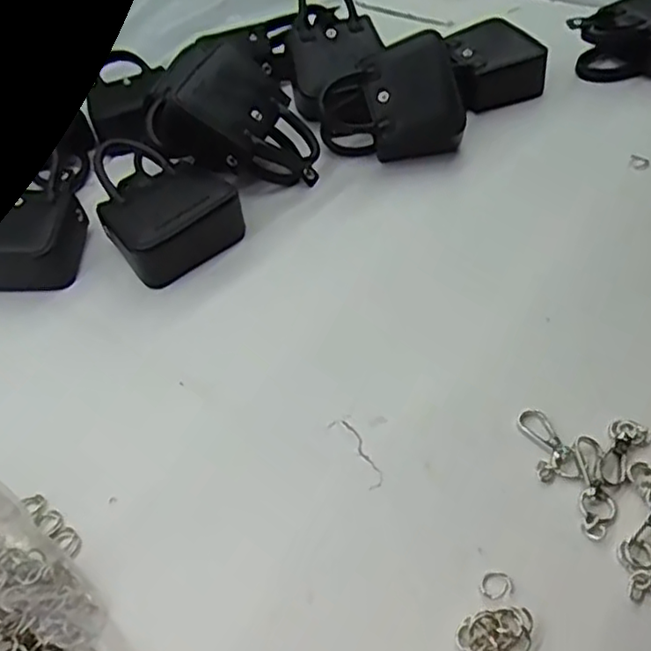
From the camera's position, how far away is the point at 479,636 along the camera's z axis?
0.25 m

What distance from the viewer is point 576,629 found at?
0.26 meters

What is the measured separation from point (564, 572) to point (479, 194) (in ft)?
0.95

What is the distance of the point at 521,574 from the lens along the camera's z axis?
10.74 inches

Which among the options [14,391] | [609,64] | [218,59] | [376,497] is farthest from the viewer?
[609,64]

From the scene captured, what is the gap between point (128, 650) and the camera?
0.873 feet

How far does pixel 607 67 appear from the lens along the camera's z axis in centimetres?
52.2

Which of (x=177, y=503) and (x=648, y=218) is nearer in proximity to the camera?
(x=177, y=503)

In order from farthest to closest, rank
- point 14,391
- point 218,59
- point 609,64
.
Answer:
point 609,64
point 218,59
point 14,391

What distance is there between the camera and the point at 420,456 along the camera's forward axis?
31.6 centimetres

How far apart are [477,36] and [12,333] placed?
40.0 cm

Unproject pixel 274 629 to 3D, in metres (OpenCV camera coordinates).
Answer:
(-0.020, 0.120, 0.266)

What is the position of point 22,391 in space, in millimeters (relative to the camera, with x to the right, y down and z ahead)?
(-163, 36, 363)

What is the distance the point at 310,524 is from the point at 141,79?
411 millimetres

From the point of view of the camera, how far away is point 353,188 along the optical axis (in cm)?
48.0

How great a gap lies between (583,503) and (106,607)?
0.20 m

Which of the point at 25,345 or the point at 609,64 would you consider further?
the point at 609,64

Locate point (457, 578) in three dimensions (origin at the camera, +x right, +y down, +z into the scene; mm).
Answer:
(54, 103, 275)

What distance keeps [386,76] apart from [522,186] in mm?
123

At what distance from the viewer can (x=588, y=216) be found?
1.555 ft

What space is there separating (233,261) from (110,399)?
0.12 meters

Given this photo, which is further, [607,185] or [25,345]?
[607,185]

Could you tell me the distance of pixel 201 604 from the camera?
0.905 ft
